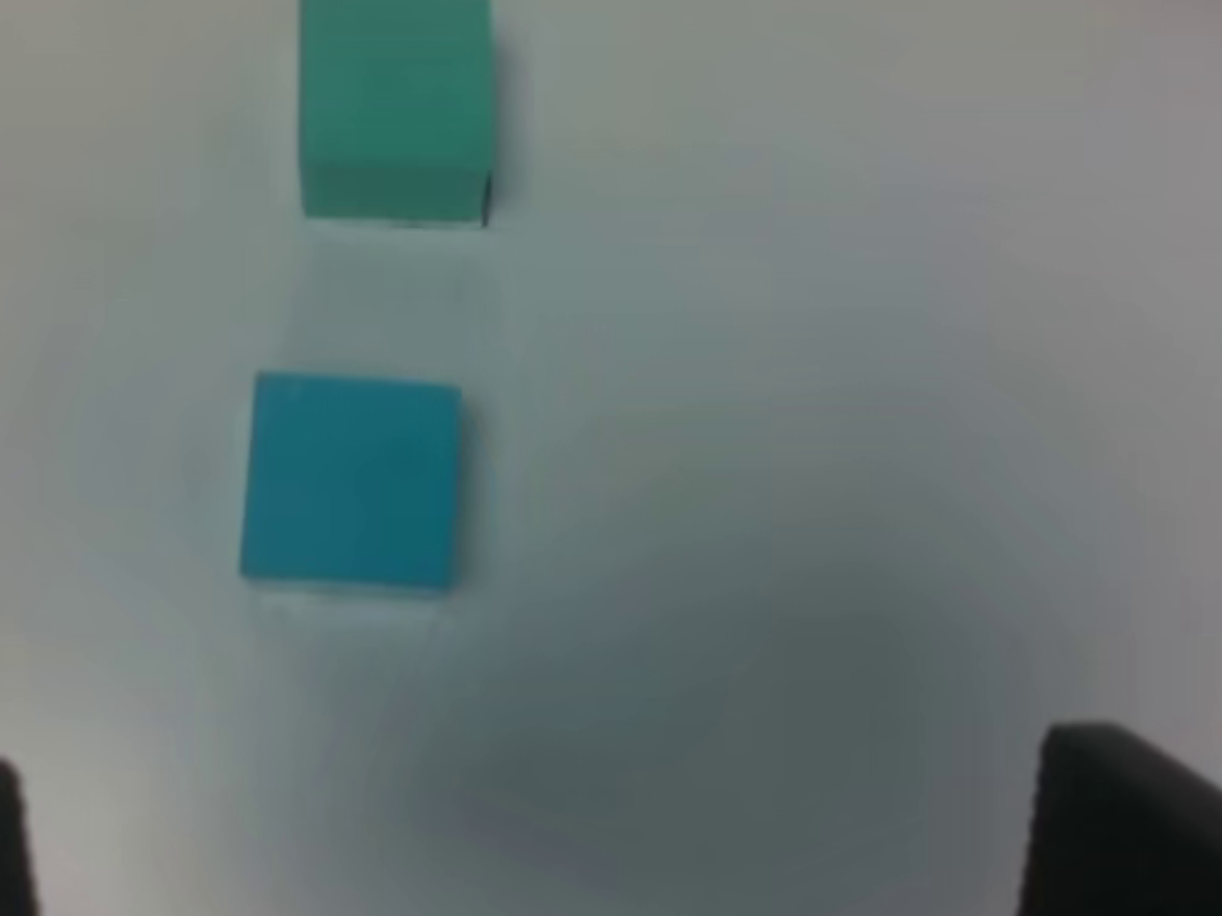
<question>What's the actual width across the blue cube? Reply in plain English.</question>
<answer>4.0cm or so.</answer>
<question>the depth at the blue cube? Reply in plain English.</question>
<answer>Approximately 28.0cm.</answer>
